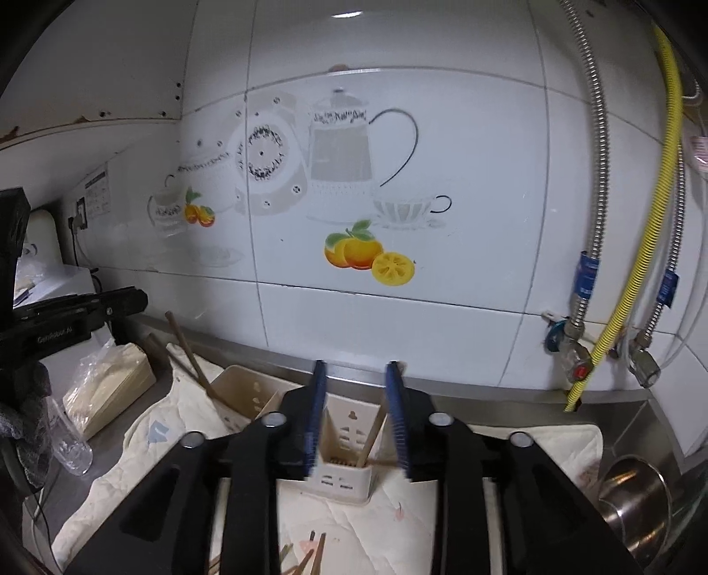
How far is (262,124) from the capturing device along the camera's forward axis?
0.827 ft

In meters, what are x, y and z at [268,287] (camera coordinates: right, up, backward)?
(-0.111, 0.018, -0.345)

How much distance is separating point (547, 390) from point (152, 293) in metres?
0.697

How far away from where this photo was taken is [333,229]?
0.288 metres

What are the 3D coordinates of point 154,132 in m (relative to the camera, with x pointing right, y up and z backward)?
(-0.318, 0.270, -0.284)

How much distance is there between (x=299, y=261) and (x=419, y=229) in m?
0.142

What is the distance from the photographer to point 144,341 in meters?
0.474

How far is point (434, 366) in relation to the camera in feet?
1.070

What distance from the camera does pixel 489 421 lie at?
30.8 centimetres

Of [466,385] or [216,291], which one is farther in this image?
[216,291]

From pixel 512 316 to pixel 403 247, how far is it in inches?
5.82

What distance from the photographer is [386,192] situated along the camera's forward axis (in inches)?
10.04

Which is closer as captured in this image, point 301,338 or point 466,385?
point 466,385

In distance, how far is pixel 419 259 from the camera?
0.276m

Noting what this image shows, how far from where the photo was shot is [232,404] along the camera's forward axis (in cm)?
30.3

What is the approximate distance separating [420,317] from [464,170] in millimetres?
167

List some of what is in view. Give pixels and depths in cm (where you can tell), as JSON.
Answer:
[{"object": "quilted white cloth", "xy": [141, 450], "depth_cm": 28.9}, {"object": "brown chopstick", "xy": [188, 354], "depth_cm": 24.1}, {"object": "clear glass", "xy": [71, 442]}, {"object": "steel pot", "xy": [637, 504]}]

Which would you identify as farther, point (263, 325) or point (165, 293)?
point (165, 293)
